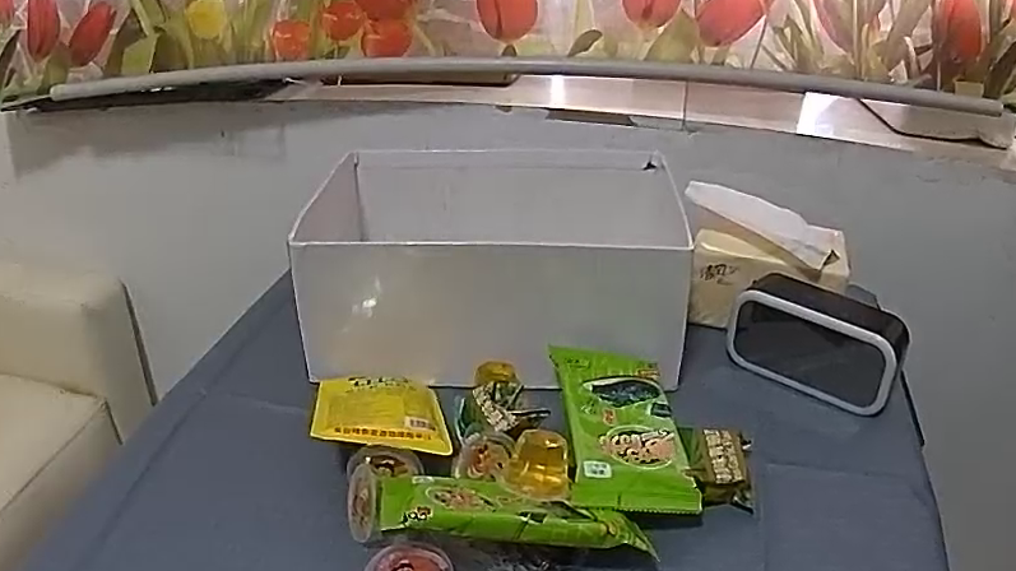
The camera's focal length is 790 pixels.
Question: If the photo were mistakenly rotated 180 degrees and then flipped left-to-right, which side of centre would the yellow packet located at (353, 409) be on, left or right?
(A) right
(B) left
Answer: (B) left

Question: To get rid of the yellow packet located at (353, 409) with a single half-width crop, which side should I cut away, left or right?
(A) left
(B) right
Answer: (A) left

